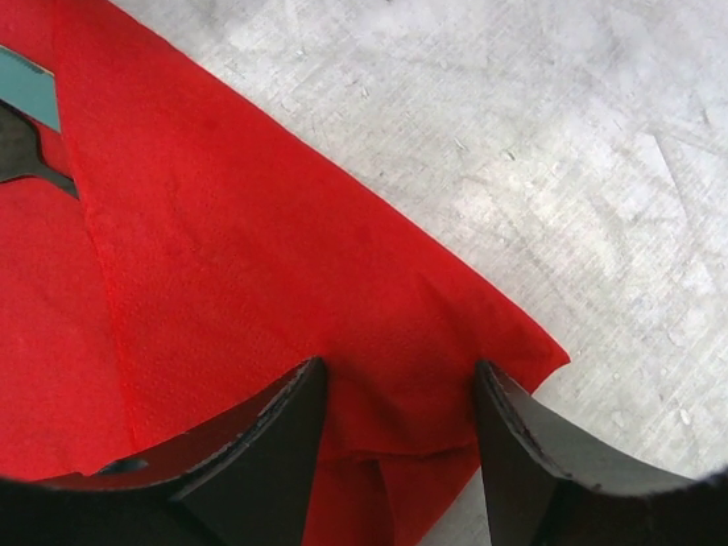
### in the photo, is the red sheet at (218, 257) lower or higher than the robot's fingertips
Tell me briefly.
The red sheet at (218, 257) is higher in the photo.

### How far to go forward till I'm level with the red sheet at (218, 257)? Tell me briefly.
Still 0.9 in.

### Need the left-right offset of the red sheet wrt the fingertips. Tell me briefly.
Approximately 2.1 in left.

